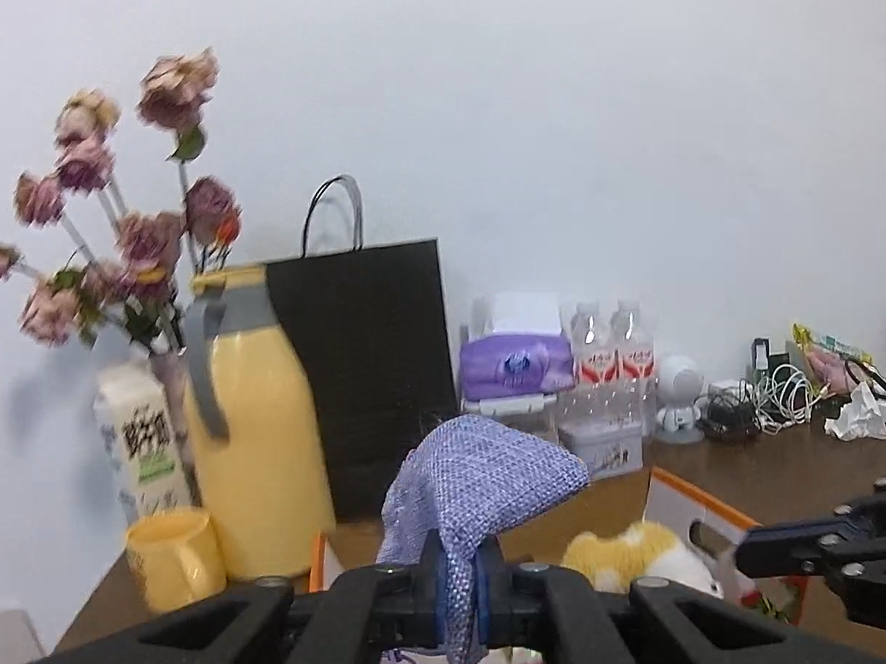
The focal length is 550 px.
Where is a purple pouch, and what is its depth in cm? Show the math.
Location: (496, 366)
Edges: (459, 370), (571, 359)
Span in the image = √((571 - 459)² + (370 - 359)²) = 113 px
Real span ≈ 13.5 cm
Distance from the camera = focal length · real span / span in the image = 550 · 13.5 / 113 = 65.7 cm
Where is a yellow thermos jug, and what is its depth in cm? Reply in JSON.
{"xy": [248, 393], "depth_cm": 48.2}
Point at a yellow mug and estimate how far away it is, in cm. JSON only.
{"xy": [171, 548], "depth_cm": 43.7}
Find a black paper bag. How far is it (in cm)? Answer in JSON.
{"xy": [362, 317], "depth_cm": 63.5}
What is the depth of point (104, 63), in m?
0.579
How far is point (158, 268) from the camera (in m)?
0.489
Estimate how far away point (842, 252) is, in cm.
88.0
